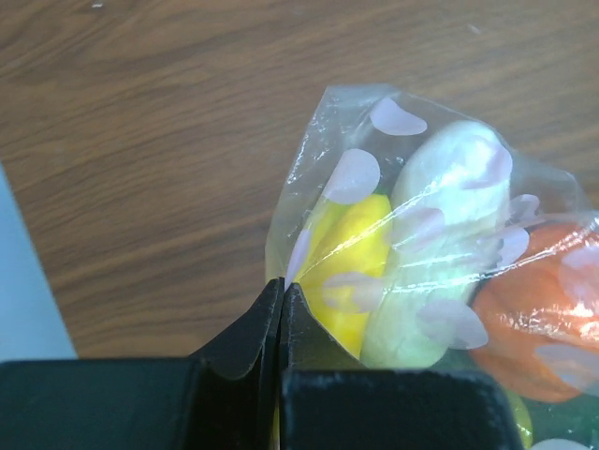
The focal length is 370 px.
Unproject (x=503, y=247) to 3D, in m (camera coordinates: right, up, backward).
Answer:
(0.081, -0.008, -0.149)

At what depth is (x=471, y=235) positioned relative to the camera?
0.146m

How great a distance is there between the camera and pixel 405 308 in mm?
144

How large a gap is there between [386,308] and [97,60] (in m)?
0.218

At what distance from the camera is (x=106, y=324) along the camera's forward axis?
0.800 feet

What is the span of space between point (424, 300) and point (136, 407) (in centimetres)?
13.0

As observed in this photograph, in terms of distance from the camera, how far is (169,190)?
0.224 m

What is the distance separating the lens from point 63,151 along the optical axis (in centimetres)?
22.8

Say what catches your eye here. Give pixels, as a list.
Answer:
- clear plastic zip-top bag (356, 178)

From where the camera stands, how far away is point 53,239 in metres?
0.238

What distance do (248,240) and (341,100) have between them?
0.098m

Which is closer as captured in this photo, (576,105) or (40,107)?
(576,105)

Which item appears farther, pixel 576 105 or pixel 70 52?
pixel 70 52

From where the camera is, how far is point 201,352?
8.1 cm

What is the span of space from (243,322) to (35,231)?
0.708 ft

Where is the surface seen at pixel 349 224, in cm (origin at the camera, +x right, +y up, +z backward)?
(1.8, 0.1, -14.7)

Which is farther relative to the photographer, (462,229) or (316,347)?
(462,229)

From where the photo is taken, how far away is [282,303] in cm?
11.9
